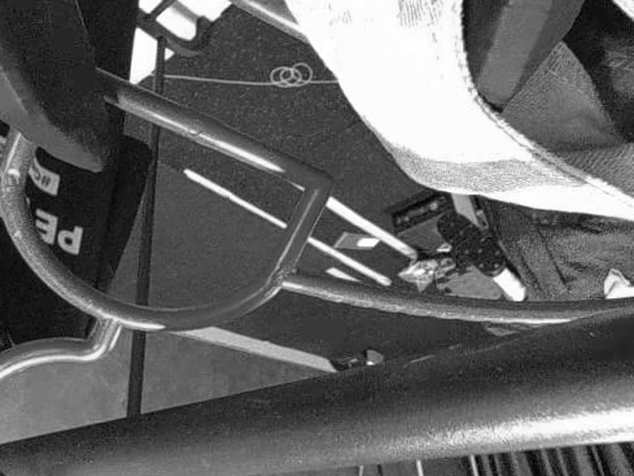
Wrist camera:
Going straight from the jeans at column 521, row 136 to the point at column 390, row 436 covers 2.4 inches.
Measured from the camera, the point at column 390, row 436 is 4.0 inches away.
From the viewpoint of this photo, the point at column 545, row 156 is 3.7 inches away.
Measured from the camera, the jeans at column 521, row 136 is 3.6 inches away.
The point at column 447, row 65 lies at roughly 3.1 inches from the camera.
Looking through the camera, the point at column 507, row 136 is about 3.5 inches away.
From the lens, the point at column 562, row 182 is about 3.9 inches away.
